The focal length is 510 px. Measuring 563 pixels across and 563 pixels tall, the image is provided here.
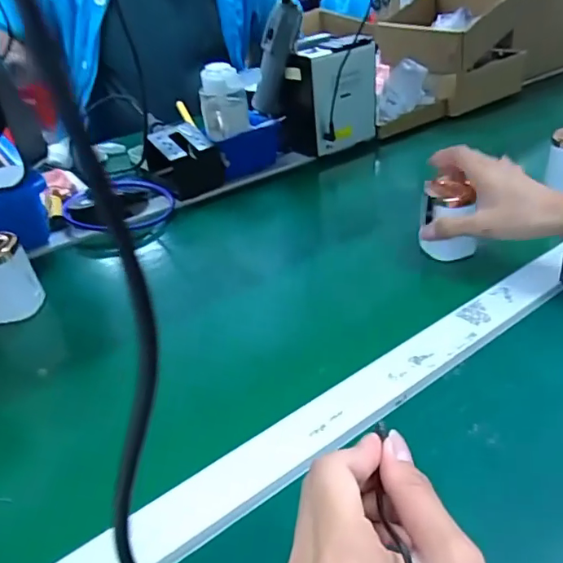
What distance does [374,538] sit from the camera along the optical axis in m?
0.17

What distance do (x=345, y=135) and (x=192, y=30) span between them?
1.730 ft

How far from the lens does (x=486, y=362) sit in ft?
1.29

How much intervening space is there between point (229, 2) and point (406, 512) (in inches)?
46.37

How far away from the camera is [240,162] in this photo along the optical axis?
2.381 ft

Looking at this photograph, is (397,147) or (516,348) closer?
(516,348)

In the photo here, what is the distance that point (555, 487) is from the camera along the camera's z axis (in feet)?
1.03

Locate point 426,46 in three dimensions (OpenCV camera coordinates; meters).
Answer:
(0.248, -0.396, 0.869)

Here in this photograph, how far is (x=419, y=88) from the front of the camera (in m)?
0.85

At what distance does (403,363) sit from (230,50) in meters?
0.99

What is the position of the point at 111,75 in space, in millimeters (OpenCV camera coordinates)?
(-353, -428, 1120)

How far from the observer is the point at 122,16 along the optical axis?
3.553 feet

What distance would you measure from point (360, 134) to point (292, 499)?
2.020ft

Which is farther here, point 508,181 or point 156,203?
point 156,203

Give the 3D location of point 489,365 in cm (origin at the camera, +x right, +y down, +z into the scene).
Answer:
(16.8, 6.8, 39.2)

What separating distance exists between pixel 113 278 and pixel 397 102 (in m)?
0.54

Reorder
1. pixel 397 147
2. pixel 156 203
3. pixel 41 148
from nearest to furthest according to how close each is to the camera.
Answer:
pixel 41 148, pixel 156 203, pixel 397 147

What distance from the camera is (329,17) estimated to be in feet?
4.83

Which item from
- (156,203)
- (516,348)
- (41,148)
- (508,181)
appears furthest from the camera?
(156,203)

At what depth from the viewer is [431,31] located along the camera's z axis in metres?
0.83

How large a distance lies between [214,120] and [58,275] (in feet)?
0.99

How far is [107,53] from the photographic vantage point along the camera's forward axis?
1104 millimetres

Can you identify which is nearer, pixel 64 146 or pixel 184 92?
pixel 64 146
